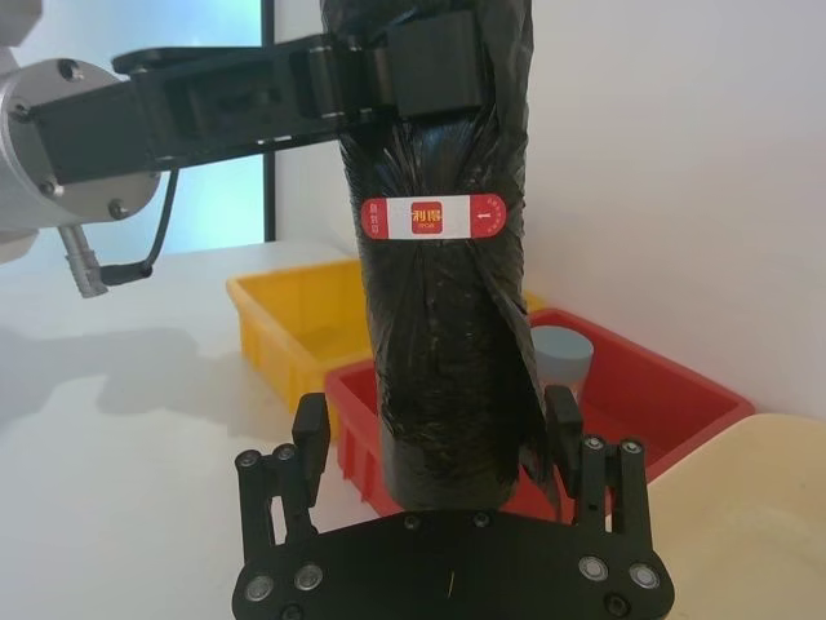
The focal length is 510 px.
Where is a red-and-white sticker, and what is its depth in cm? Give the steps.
Location: (478, 216)
Edges: (361, 220), (506, 215)
Span in the image = √((506 - 361)² + (220 - 215)²) = 145 px
Real span ≈ 3.5 cm
Distance from the camera = focal length × real span / span in the image = 510 × 3.5 / 145 = 12.3 cm
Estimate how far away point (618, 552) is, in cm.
10.5
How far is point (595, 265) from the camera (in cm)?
43.2
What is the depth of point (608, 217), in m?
0.413
